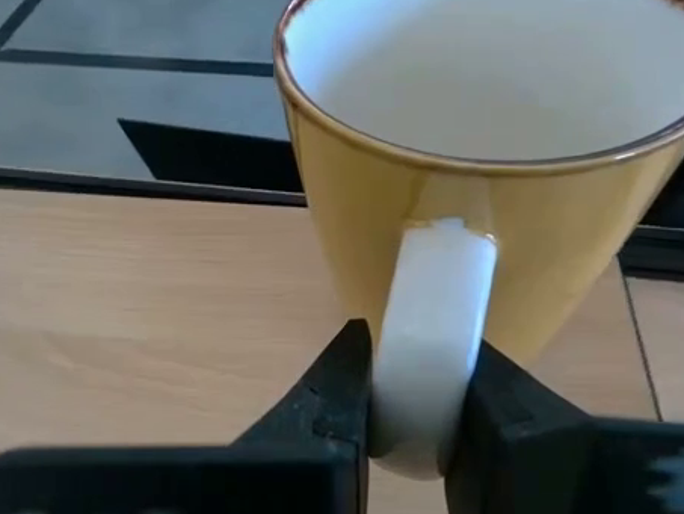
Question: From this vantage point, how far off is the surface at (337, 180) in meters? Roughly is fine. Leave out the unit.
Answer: 0.10

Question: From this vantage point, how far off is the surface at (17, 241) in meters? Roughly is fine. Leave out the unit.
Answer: 0.22

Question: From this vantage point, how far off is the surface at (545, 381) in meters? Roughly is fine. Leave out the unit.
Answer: 0.19

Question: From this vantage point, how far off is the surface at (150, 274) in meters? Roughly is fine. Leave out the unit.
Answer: 0.21

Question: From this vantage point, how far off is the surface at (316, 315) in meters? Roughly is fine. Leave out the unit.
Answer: 0.20

